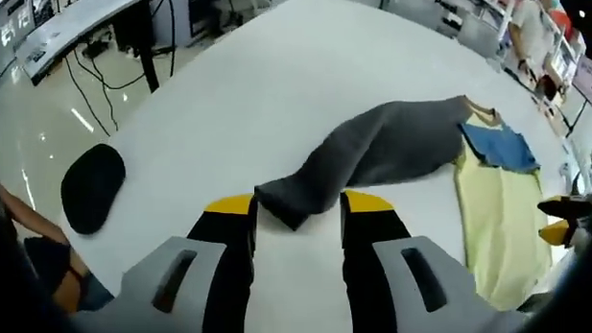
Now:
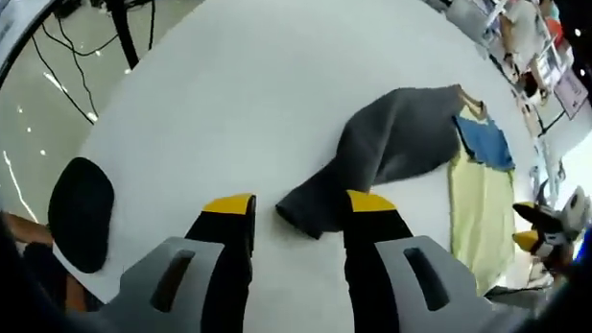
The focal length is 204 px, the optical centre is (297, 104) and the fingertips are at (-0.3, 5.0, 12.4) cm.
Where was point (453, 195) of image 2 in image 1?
[461, 197]
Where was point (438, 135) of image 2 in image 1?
[439, 141]
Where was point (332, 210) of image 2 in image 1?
[314, 202]
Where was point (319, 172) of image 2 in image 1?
[300, 169]
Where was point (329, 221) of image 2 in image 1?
[312, 213]
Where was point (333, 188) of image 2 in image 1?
[315, 184]
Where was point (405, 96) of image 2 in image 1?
[401, 108]
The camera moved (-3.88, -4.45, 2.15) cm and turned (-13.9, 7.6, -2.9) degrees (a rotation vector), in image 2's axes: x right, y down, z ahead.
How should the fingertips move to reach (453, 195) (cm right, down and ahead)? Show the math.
Match in image 1: (461, 197)
Lens distortion: large, but it mostly cancels out here
Without the rotation = (461, 197) rotated by (13.9, -7.6, 2.9) degrees = (408, 143)
Parallax in y = 143 − 195 = -52 px
Pixels from centre = 143 − 104 = 39 px
Depth = (focal length × move down − pixels from centre × move ahead) ÷ parallax = (204 × (-4.45) − 39 × 2.15) ÷ (-52) = (-907.8 − 83.85) ÷ (-52) = -991.65 ÷ (-52) = 19.1 cm
Right of the camera ≈ 20.7 cm
Down from the camera ≈ 12.1 cm
Offset = (right, down, depth) − fingertips = (20.7, 12.1, 19.1) − (-0.3, 5.0, 12.4) = (21.0, 7.1, 6.7) cm
Between the fingers? no
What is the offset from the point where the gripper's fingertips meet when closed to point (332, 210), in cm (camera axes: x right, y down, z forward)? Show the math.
Match in image 1: (314, 202)
Lens distortion: too large to triangulate
Depth by eye ≈ 14.3 cm
Right of the camera ≈ 2.7 cm
Down from the camera ≈ 8.4 cm
Offset = (right, down, depth) − fingertips = (2.7, 8.4, 14.3) − (-0.3, 5.0, 12.4) = (3.0, 3.4, 1.9) cm
Between the fingers? no
